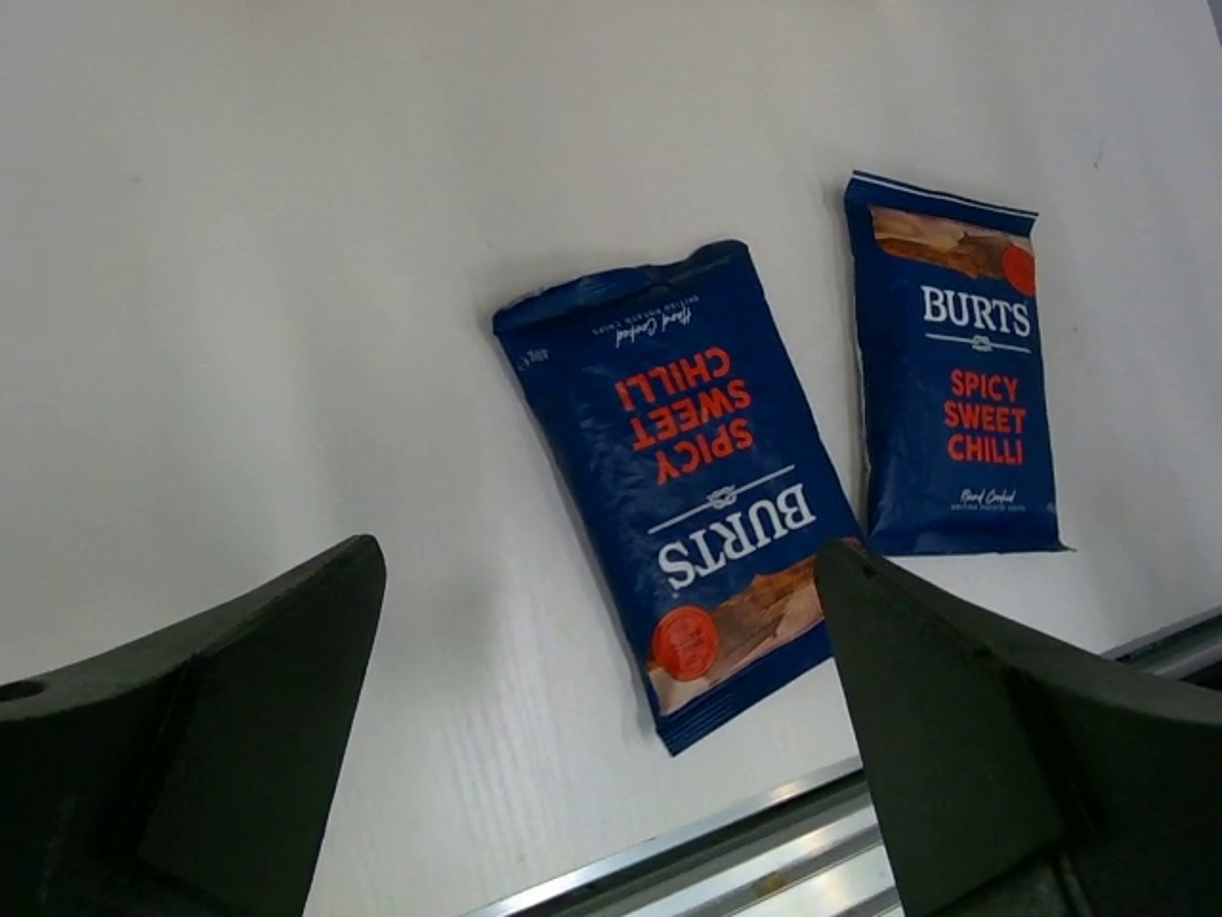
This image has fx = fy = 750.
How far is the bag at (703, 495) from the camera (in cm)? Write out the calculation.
Actual size ≈ 19.3 cm
Edge pixels: (612, 271), (781, 685)
Size in the image = √((781 - 612)² + (685 - 271)²) = 447 px
Distance = focal length × actual size / size in the image = 750 × 19.3 / 447 = 32.4 cm
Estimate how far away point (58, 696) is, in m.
0.07
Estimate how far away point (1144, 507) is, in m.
0.45
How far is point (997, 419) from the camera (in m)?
0.39
